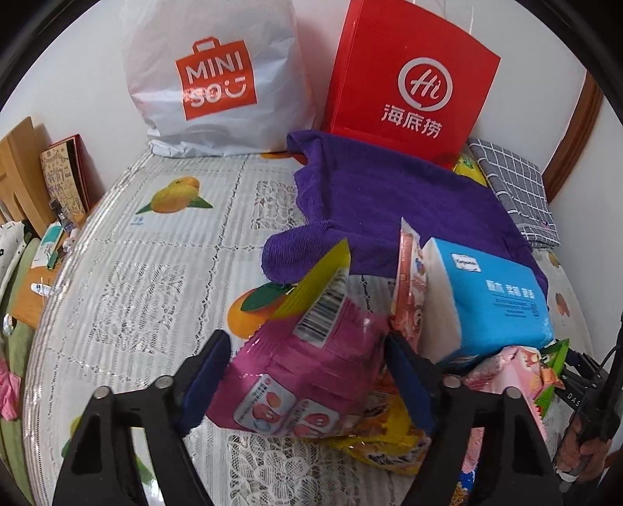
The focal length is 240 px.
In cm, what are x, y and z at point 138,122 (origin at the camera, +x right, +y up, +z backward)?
(-34.1, 30.0, -32.1)

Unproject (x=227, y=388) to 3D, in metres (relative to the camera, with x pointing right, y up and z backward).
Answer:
(-0.034, -0.050, -0.088)

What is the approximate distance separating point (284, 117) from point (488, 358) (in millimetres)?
324

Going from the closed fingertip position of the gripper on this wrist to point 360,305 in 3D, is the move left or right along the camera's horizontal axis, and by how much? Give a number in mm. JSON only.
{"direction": "right", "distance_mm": 42}

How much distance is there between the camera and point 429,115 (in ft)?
0.841

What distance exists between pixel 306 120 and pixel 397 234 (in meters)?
0.202

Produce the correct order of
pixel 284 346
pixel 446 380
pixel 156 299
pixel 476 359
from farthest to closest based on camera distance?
pixel 156 299, pixel 476 359, pixel 284 346, pixel 446 380

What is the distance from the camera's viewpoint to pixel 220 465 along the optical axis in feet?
0.322

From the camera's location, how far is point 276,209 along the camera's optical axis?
0.229 metres

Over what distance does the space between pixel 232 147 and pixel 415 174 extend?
0.270 m

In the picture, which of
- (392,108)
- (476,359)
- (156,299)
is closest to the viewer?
(476,359)

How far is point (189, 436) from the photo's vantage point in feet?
0.344

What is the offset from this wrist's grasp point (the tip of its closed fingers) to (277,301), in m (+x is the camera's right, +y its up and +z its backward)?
(-0.021, 0.012, -0.040)

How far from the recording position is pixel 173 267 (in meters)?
0.173

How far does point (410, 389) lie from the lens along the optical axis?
76 millimetres

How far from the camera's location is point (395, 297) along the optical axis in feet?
0.478

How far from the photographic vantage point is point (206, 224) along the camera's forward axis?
0.205m

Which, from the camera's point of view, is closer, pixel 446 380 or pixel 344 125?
pixel 446 380

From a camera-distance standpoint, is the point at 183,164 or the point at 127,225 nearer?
the point at 127,225

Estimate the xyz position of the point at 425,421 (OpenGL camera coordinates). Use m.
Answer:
(0.039, -0.050, -0.060)

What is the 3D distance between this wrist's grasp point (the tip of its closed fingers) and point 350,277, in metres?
0.081

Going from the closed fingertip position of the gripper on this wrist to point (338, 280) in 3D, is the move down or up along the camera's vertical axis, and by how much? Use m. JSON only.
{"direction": "up", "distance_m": 0.031}

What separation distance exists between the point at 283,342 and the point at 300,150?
27.6cm

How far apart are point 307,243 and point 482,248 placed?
25.3 cm

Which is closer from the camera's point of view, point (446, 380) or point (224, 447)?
point (446, 380)

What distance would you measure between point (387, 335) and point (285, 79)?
276 mm

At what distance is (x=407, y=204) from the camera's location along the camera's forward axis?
27.7 centimetres
